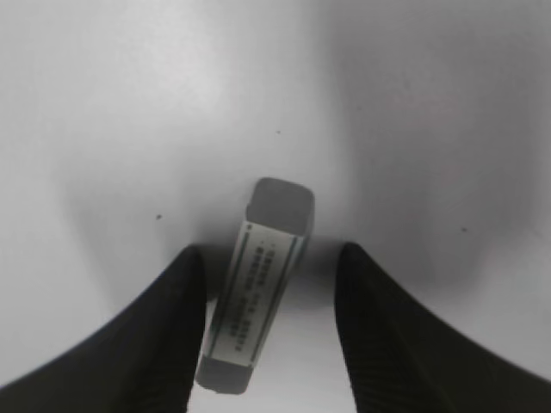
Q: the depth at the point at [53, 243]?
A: Around 4.5 in.
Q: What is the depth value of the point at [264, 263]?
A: Around 4.2 in.
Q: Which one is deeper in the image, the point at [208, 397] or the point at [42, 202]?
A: The point at [208, 397].
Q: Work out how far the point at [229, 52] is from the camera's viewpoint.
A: Around 3.8 in.
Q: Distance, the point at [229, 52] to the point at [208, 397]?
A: Around 4.2 in.
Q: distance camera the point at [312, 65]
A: Around 3.8 in.
